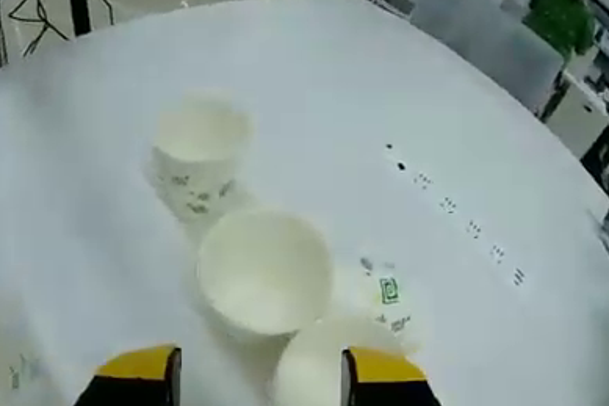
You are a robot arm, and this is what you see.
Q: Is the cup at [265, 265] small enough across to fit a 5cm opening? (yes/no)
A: No.
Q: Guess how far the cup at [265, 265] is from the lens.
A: 17.0cm.
